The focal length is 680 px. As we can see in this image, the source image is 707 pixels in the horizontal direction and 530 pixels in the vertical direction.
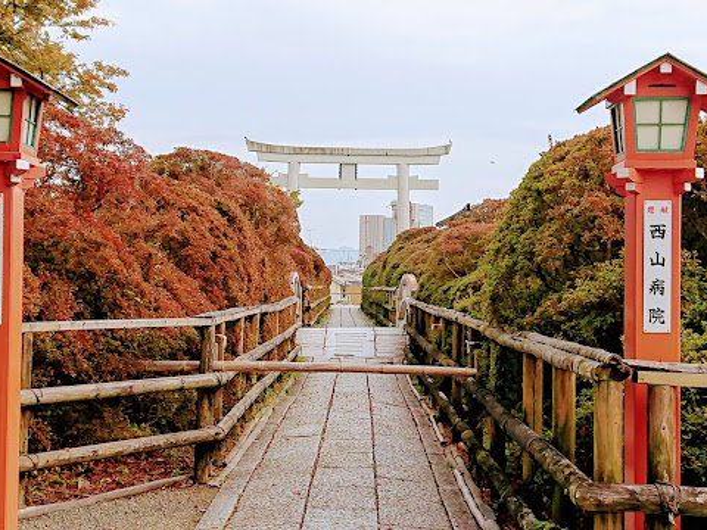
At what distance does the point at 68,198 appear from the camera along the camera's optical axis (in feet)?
17.6

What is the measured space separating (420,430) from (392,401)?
1470 mm

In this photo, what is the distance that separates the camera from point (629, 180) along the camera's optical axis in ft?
8.86

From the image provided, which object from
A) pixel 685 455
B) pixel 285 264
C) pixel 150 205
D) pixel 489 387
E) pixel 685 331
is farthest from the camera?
pixel 285 264

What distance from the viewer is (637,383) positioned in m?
2.52

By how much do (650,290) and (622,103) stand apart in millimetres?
771

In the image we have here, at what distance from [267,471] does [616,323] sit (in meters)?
2.71

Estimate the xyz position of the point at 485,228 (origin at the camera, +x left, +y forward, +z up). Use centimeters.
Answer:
(-209, 1074, 57)

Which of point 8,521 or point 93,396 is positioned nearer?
point 8,521

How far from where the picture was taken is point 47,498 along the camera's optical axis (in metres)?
4.49

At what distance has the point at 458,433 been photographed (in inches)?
221

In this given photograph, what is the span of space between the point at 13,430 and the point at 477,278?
5054mm

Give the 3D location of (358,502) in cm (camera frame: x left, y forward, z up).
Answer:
(-3, 439, -154)

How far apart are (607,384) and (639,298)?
1.33 feet

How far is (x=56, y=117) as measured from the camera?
5528 mm

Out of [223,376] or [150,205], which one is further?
[150,205]

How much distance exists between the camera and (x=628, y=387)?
8.78 feet

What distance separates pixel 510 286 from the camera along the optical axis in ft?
14.8

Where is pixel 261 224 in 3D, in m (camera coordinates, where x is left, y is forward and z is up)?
(1.52, 11.21, 0.67)

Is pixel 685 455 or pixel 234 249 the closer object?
pixel 685 455

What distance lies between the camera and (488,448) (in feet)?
15.1

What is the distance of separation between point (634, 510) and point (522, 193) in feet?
9.20

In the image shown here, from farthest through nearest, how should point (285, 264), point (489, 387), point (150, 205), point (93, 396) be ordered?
point (285, 264)
point (150, 205)
point (489, 387)
point (93, 396)
